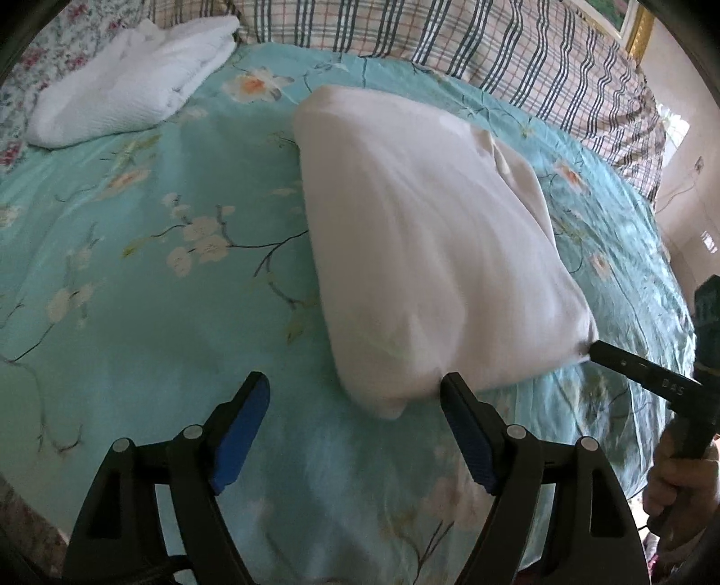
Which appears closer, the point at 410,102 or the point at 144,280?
the point at 144,280

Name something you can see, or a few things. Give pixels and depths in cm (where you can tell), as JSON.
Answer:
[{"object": "teal floral bedspread", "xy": [157, 224], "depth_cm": 17.5}, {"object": "plaid pillow", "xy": [495, 49]}, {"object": "folded pale garment", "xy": [428, 251], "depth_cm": 13.5}, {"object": "folded white towel", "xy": [131, 85]}]

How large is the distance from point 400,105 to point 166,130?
27.1 cm

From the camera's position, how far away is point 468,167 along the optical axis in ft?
0.706

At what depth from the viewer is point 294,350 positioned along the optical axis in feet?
0.502

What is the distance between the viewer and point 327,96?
0.635ft

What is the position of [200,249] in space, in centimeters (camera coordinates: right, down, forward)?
(-10.8, -3.8, 17.4)

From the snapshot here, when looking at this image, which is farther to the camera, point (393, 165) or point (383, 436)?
point (393, 165)

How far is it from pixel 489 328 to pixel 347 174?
4.68 inches

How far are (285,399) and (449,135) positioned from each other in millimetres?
276

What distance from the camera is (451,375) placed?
4.23 inches

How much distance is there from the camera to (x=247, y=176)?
21.7 centimetres

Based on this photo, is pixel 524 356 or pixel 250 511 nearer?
pixel 250 511

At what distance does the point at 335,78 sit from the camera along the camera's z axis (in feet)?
1.134

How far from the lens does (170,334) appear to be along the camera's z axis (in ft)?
0.461

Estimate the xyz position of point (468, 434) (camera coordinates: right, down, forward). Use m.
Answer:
(0.039, 0.044, 0.081)

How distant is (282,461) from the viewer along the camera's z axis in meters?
0.120

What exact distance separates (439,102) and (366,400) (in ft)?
1.612
